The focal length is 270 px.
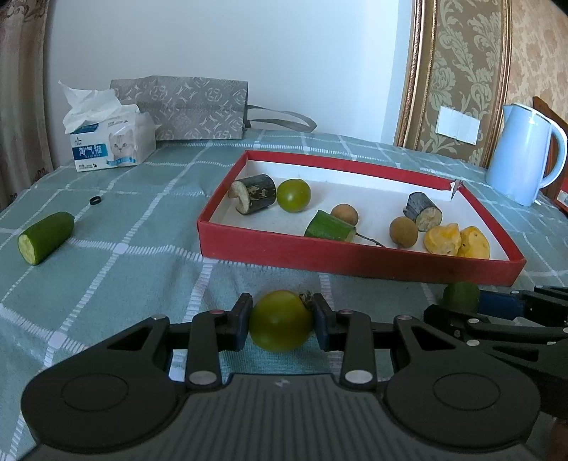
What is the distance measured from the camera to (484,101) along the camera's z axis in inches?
23.34

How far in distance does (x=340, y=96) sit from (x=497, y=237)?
636mm

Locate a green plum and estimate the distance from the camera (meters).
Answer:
[280, 321], 0.125 meters

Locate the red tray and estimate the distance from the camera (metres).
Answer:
(355,255), 0.192 metres

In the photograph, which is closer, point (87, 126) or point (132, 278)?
point (132, 278)

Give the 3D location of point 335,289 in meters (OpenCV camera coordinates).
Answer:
(0.039, 0.040, 0.193)

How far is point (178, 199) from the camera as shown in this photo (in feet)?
0.94

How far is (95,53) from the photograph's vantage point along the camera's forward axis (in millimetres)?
568

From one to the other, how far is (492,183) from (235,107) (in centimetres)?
61.4

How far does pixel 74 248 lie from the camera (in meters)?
0.20

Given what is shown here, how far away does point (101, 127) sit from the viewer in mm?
323

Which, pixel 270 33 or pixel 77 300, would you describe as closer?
pixel 77 300

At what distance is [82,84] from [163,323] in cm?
102.5

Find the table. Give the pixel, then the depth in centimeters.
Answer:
(142, 227), 23.5 centimeters

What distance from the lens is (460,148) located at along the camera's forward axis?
691 millimetres

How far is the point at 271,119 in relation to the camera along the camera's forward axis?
60.9 centimetres

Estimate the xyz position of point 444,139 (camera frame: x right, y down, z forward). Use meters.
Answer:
(0.508, -0.303, 0.680)

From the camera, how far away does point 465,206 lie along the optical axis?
12.23 inches

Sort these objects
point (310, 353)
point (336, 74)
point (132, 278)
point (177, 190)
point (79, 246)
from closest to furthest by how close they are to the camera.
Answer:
point (310, 353) → point (132, 278) → point (79, 246) → point (177, 190) → point (336, 74)

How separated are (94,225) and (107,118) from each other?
21.3 centimetres
